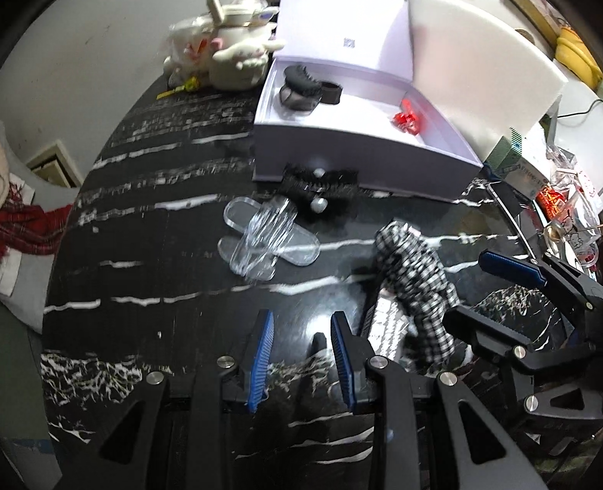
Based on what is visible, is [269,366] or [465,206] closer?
[269,366]

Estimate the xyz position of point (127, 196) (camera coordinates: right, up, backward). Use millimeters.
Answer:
(-170, 50, -183)

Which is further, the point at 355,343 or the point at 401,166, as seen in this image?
the point at 401,166

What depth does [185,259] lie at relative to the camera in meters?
0.16

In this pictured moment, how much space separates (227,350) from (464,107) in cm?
42.5

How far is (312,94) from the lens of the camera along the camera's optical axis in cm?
21.5

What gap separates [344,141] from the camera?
0.17 metres

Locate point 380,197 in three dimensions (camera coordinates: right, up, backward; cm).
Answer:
(7.4, 4.5, -21.1)

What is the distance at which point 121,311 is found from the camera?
12.9cm

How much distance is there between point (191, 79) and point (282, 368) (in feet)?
1.38

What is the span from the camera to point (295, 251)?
0.17 metres

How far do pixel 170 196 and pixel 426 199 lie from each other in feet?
0.82

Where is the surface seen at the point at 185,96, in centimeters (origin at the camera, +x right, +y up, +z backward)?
(-19.0, 24.9, -30.0)

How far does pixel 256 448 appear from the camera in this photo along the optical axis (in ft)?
0.32

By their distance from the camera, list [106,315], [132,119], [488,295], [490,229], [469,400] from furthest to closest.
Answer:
[132,119] → [490,229] → [488,295] → [106,315] → [469,400]

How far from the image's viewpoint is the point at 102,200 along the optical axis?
0.18 metres

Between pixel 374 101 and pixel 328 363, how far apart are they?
38.4cm

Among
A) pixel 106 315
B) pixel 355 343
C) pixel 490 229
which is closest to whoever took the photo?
pixel 355 343

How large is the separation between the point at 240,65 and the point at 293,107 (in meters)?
0.10

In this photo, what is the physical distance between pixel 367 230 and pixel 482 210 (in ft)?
0.60

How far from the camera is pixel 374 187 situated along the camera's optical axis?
0.21 metres

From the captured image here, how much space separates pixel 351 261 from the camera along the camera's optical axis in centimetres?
17.2

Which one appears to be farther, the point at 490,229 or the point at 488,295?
the point at 490,229
